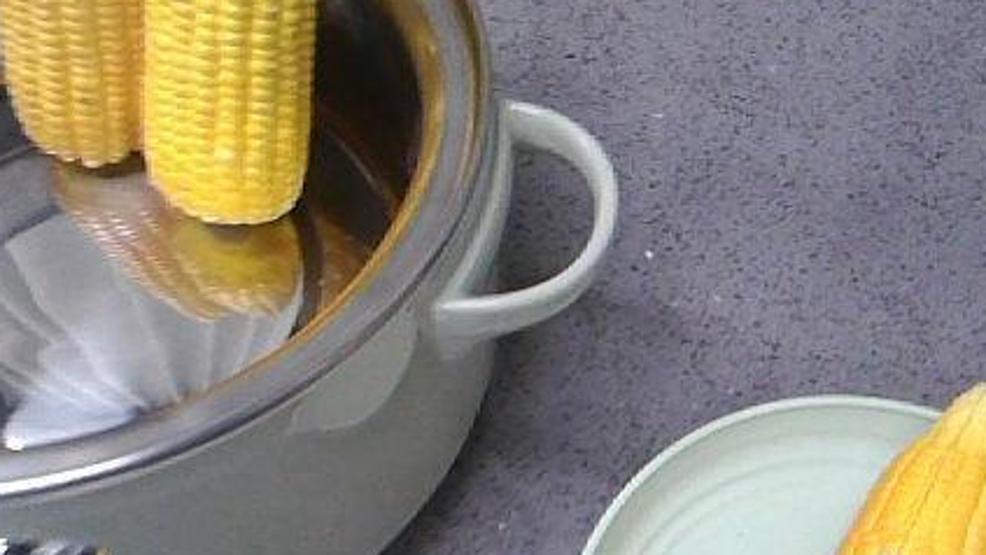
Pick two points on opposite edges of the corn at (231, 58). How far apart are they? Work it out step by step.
Actual size ≈ 4.7 cm
Edge pixels: (145, 57), (311, 59)
Apparent size = √((311 - 145)² + (59 - 57)²) = 166 px
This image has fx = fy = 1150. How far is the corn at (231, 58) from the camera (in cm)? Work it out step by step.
Distance from the camera = focal length × actual size / apparent size = 1150 × 4.7 / 166 = 32.6 cm
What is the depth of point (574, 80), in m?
0.499
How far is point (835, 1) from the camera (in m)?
0.535
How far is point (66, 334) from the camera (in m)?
0.382
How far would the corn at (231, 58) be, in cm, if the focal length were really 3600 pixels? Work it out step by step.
Distance from the camera = focal length × actual size / apparent size = 3600 × 4.7 / 166 = 101.9 cm
